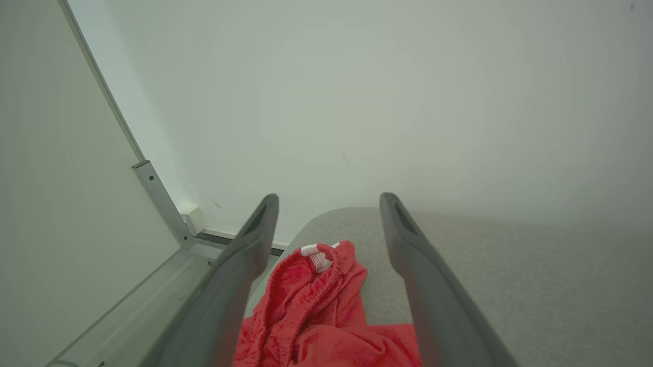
Estimate the true distance between the garment @ <316, 306> and the grey metal frame post @ <157, 204>. Use a full sentence.
Answer:
From the garment @ <316, 306> to the grey metal frame post @ <157, 204> it is 734 mm.
Estimate the true distance between point <307, 140> and point <298, 243>. Use a full sentence.
Answer:
From point <307, 140> to point <298, 243> it is 260 mm.
Estimate the true distance between point <329, 133> and point <542, 24>. Use a full sentence.
Answer:
From point <329, 133> to point <542, 24> it is 371 mm.
Estimate the true distance between point <585, 219> and point <432, 311>. Use a full sentence.
Answer:
From point <585, 219> to point <432, 311> it is 550 mm.
Between point <329, 133> and the grey metal frame post @ <157, 204>, how much farther out is the latter? Use a full sentence.
Answer:
The additional distance from the camera to the grey metal frame post @ <157, 204>, beyond point <329, 133>, is 219 mm.
checking depth order, the garment @ <316, 306> or point <298, 243> nearer the camera? Use a full sentence.
Answer:
Comparing how far the garment @ <316, 306> and point <298, 243> are from the camera, the nearer is the garment @ <316, 306>.
camera to point <487, 84> distance pls
Use a full sentence.
Answer:
The camera depth at point <487, 84> is 378 mm.
